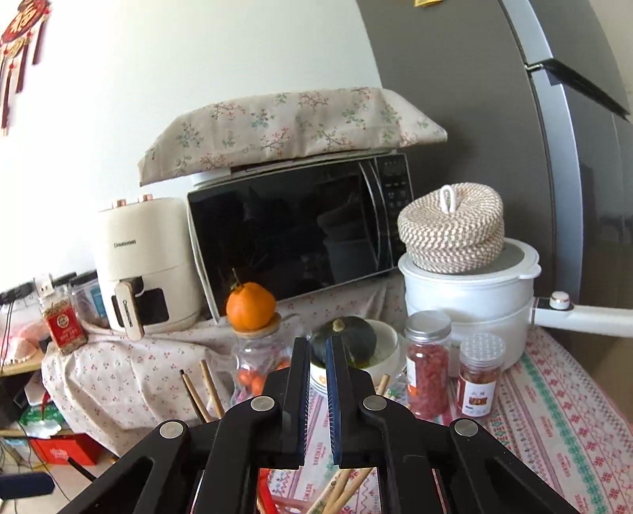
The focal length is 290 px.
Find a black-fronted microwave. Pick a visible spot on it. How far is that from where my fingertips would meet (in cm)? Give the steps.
Where the fingertips would meet: pixel (320, 345), depth ≈ 12.9 cm
Black-fronted microwave: pixel (295, 229), depth ≈ 55.7 cm
Ahead = object depth − fingertip depth = 55.7 − 12.9 = 42.8 cm
Right of the fingertips ≈ -4.4 cm
Down from the fingertips ≈ -10.6 cm
Total distance = √(ahead² + right² + down²) = √(42.8² + (-4.4)² + (-10.6)²) = 44.3 cm
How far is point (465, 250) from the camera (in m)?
0.340
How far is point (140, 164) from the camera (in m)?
0.386
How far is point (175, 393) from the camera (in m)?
0.527
